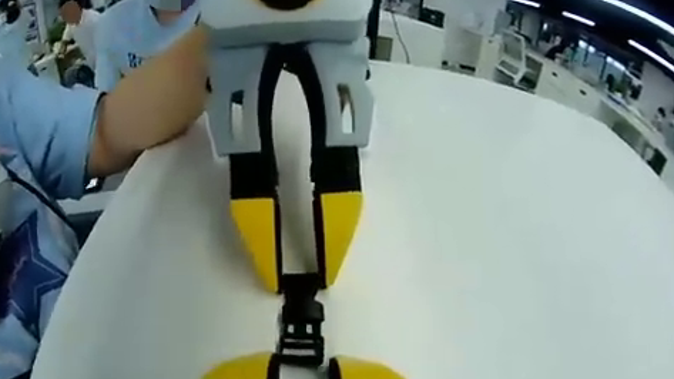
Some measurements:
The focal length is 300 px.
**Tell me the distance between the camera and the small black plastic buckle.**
The camera is separated from the small black plastic buckle by 131 millimeters.

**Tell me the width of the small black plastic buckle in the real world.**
Measured across, the small black plastic buckle comes to 21 millimeters.

